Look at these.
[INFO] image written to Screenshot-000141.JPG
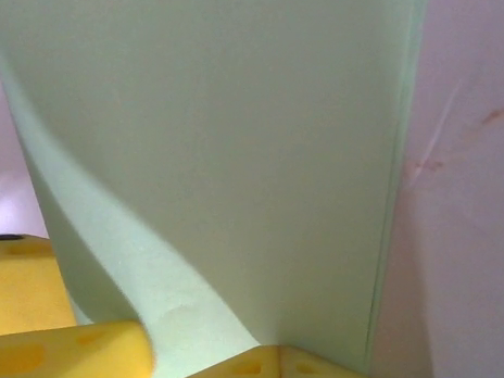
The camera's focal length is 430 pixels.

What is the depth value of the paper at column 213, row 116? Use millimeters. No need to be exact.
74
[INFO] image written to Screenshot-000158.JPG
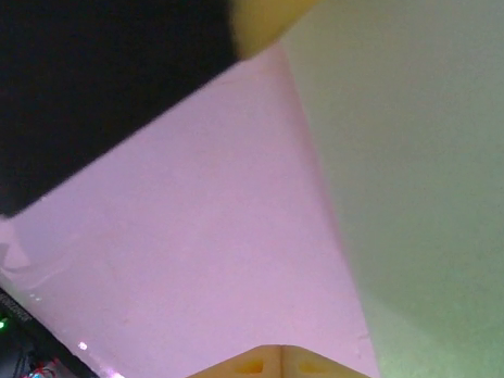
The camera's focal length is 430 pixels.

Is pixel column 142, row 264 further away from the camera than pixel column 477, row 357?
Yep.
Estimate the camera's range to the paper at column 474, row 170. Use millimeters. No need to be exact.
75
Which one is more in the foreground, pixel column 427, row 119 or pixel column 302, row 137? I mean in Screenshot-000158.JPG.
pixel column 427, row 119
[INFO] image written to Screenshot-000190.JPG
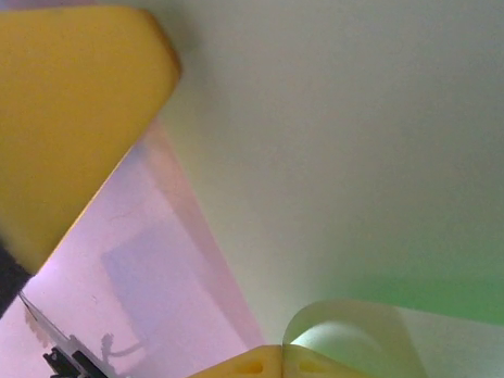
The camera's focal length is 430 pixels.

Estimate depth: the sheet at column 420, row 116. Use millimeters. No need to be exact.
55
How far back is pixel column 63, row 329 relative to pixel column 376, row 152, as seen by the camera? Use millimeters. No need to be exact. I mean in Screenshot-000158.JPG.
230
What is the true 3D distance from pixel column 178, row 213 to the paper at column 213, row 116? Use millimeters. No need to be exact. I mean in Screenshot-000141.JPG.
24
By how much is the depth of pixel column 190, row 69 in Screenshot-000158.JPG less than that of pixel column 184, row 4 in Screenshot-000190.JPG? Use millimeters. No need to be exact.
30
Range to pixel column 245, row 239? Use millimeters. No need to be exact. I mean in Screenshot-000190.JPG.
101
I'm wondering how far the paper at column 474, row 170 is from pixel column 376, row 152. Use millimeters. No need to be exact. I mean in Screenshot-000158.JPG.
19
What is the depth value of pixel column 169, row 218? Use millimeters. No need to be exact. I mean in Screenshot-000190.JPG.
125
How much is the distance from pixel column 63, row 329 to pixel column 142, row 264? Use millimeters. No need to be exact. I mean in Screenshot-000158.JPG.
182
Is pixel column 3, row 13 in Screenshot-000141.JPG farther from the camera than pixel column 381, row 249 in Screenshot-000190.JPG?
Yep.
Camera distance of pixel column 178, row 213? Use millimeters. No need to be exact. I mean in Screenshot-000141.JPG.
88
